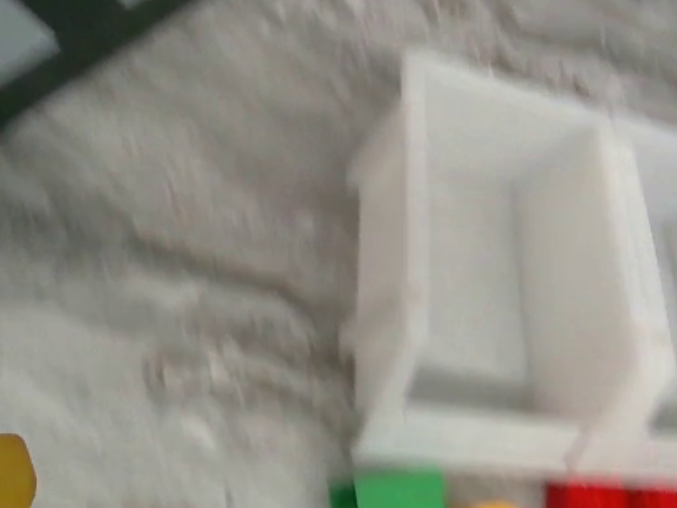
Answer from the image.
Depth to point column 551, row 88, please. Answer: ~45.2 cm.
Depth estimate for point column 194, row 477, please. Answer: ~27.3 cm.
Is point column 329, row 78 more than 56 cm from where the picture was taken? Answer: No.
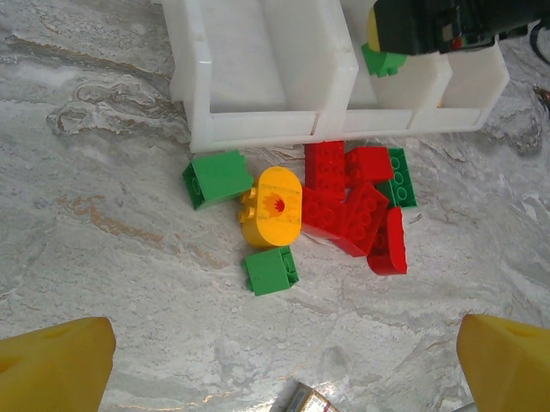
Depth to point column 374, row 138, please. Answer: ~37.6 cm.
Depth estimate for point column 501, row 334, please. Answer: ~7.5 cm.
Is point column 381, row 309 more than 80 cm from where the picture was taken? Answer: No.
